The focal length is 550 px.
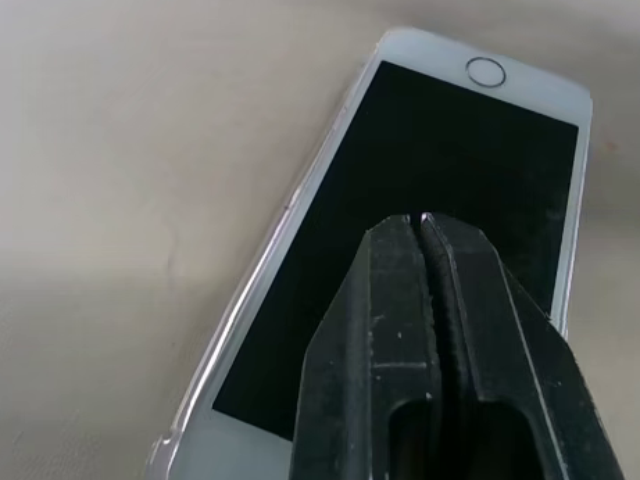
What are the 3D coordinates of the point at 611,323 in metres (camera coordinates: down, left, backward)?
(0.017, -0.059, -0.107)

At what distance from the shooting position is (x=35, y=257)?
0.108 metres

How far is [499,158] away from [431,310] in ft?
0.220

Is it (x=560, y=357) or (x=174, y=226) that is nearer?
(x=560, y=357)

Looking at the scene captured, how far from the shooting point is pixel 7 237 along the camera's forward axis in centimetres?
11.0

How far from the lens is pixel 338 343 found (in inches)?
2.56

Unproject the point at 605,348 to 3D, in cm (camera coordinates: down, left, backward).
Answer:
(2.1, -5.6, -10.4)

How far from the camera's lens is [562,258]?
4.39 inches

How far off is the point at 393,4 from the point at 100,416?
0.425 feet

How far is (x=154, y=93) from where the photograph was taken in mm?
132

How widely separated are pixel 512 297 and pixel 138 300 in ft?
0.226

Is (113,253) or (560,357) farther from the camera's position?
(113,253)

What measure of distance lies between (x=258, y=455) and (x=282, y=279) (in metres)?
0.031

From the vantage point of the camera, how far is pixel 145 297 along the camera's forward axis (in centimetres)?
10.5

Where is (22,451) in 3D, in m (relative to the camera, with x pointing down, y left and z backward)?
(0.033, 0.046, -0.091)

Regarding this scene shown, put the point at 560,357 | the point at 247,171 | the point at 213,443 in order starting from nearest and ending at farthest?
the point at 560,357 → the point at 213,443 → the point at 247,171

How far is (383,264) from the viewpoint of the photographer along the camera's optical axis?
75 millimetres

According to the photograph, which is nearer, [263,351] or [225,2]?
[263,351]

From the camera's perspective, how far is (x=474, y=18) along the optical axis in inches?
6.12

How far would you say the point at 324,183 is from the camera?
0.384ft

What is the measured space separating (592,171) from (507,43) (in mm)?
48

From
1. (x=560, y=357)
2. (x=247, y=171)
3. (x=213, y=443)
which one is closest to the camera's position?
(x=560, y=357)

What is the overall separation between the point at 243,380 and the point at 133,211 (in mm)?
44
